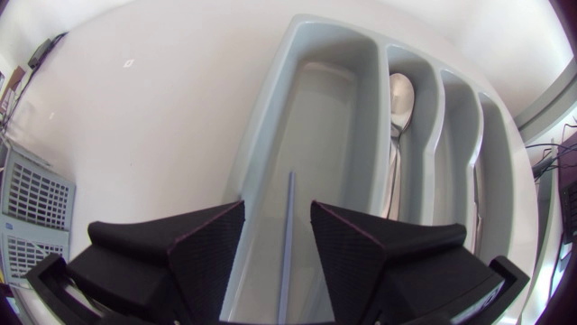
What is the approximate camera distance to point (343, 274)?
76mm

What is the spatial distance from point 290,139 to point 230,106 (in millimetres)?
70

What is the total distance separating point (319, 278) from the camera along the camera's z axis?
13.4cm

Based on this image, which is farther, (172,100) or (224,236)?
(172,100)

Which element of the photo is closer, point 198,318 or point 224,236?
point 198,318

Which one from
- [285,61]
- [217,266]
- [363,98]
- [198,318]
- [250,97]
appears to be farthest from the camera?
[250,97]

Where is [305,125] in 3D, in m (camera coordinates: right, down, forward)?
(0.023, -0.025, 0.185)

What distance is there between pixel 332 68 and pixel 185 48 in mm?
196

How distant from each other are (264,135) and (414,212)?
139 mm

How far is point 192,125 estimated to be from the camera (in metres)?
0.19

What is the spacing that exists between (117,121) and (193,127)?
11.5cm

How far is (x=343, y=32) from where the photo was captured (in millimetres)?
165

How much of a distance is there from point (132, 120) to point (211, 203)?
0.14m

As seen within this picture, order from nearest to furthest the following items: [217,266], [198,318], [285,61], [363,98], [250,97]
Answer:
[198,318] < [217,266] < [285,61] < [363,98] < [250,97]

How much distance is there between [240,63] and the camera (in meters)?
0.22

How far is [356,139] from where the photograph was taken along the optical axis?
0.545ft

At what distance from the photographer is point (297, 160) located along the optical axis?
0.17m

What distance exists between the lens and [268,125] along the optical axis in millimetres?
144

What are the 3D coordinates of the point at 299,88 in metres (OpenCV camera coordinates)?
(0.020, -0.064, 0.200)

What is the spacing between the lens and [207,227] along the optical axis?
6.8 cm

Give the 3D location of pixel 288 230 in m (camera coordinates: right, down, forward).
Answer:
(0.007, 0.060, 0.150)

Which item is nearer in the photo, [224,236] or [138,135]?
[224,236]

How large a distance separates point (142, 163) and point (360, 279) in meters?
0.20
